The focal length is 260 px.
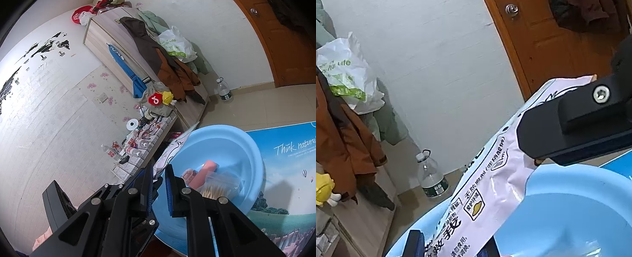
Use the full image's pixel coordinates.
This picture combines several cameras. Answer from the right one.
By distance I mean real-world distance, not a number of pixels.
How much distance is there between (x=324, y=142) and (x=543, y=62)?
4.175ft

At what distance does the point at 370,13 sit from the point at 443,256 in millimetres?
1571

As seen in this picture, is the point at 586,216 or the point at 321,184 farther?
the point at 321,184

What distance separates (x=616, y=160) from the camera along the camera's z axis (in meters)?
0.400

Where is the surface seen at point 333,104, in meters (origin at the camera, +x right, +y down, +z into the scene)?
(-0.520, -0.105, 0.885)

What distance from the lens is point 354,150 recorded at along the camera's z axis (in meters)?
0.969

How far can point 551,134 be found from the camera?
0.084m

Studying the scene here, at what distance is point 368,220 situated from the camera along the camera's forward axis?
115.3cm

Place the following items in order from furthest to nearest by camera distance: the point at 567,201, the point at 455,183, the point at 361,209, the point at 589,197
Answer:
the point at 455,183 > the point at 361,209 > the point at 567,201 > the point at 589,197

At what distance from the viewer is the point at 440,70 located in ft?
4.956

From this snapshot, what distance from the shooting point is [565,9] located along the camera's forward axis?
1350 mm

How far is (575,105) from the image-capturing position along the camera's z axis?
7.1cm

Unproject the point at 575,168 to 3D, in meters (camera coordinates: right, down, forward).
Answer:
(0.106, 0.037, 0.255)

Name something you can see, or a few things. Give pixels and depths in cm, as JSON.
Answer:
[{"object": "snack packet", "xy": [483, 206], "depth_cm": 10.2}]

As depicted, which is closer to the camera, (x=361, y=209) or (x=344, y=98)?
(x=344, y=98)

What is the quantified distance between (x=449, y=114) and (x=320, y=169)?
89.6cm

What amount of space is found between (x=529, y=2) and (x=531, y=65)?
0.397 meters

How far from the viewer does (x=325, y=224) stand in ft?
2.748
